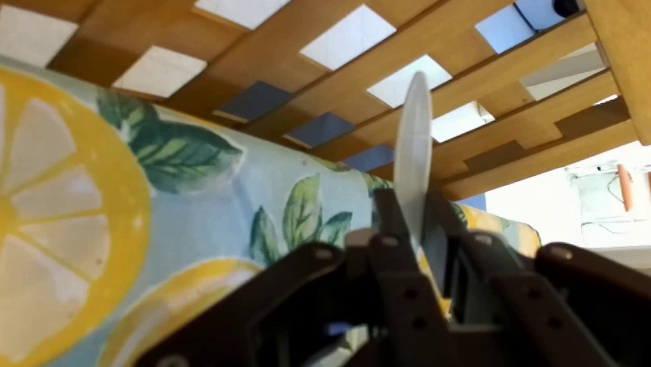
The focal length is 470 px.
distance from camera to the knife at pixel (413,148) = 157 millimeters.
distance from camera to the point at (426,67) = 248 millimeters.
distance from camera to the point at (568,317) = 91 millimeters.
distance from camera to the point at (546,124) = 306 millimeters.
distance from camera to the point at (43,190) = 129 millimeters.
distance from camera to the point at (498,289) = 101 millimeters.
